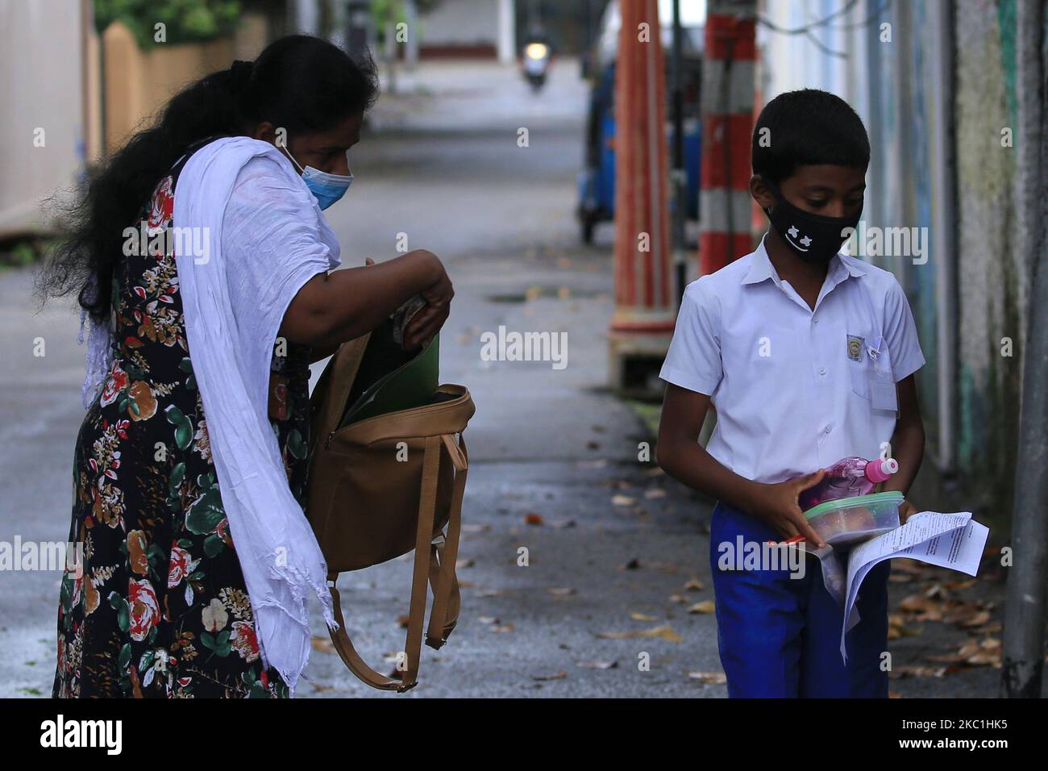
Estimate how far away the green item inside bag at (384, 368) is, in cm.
629.7
